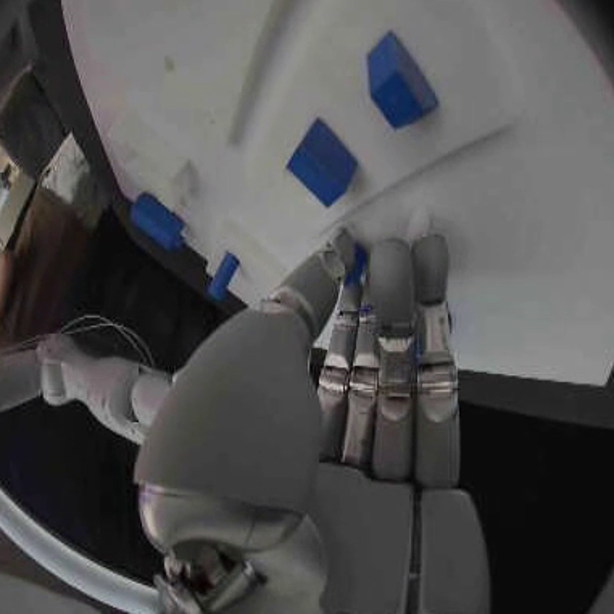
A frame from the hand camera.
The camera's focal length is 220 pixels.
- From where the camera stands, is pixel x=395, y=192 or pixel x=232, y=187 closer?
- Pixel x=395, y=192.
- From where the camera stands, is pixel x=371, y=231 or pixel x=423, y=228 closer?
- Pixel x=423, y=228.
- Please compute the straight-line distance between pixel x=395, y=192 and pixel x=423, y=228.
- 0.016 meters.
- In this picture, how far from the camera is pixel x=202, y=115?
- 0.090 meters.
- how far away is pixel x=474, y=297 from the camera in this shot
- 0.101 meters.
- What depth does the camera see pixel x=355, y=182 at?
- 0.084 meters.
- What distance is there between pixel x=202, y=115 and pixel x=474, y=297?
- 0.162 meters.
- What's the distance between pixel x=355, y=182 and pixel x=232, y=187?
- 0.086 meters.
